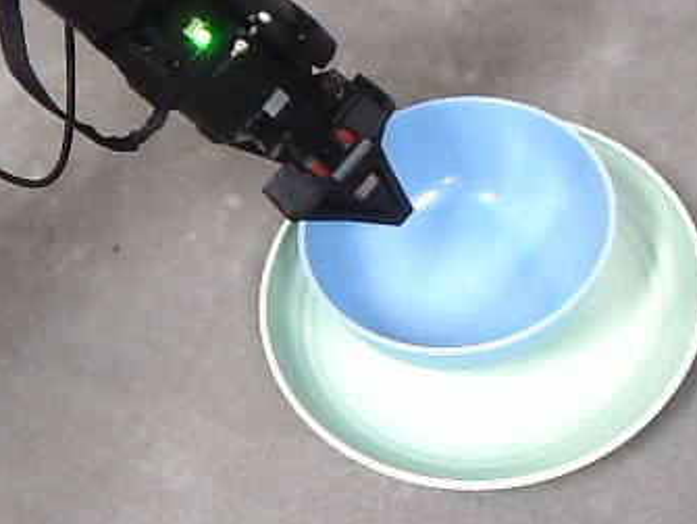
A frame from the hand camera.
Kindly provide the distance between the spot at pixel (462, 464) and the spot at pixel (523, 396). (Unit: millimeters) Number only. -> 44
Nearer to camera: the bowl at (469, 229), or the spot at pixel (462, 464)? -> spot at pixel (462, 464)
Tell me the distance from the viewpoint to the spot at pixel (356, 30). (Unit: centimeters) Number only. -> 56.6
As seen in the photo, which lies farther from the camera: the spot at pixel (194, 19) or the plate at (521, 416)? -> plate at (521, 416)
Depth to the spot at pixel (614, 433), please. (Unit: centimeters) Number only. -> 38.3
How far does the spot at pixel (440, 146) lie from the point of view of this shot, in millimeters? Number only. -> 470
